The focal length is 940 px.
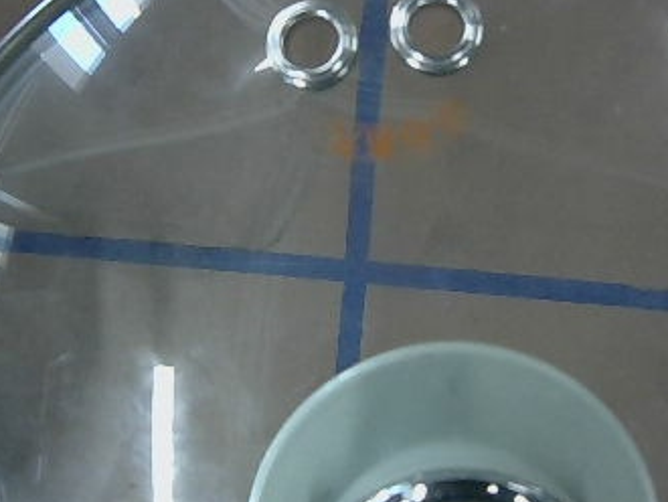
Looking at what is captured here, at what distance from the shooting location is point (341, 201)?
14.40 inches

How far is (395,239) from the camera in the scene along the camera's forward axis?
387 mm

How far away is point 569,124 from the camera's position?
0.315 metres

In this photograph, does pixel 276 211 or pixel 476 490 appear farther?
pixel 276 211

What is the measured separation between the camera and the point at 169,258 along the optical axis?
14.50 inches

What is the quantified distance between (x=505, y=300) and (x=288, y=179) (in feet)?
0.358

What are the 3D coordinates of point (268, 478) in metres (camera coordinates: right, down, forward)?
(-0.011, 0.037, 0.153)

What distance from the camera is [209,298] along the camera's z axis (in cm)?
37.0

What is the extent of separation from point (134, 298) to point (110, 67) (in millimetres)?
171

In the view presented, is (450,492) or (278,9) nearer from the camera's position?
(450,492)

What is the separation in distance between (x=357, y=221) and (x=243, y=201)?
46 mm

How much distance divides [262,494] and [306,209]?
0.221 meters

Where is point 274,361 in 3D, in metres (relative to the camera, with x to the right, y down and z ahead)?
(-0.023, 0.043, 0.369)

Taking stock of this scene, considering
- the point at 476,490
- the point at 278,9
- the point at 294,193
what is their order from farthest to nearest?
the point at 294,193
the point at 278,9
the point at 476,490

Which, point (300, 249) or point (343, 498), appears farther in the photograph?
point (300, 249)

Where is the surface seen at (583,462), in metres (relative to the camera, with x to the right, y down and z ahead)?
(0.041, 0.035, 0.151)

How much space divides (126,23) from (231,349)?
0.188m

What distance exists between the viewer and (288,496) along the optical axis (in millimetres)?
153

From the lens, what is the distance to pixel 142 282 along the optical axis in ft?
1.188

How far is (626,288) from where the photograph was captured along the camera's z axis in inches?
15.34

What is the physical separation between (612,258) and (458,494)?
0.270 meters

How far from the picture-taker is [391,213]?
1.239 feet

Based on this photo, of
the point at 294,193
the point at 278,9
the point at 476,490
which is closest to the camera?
the point at 476,490
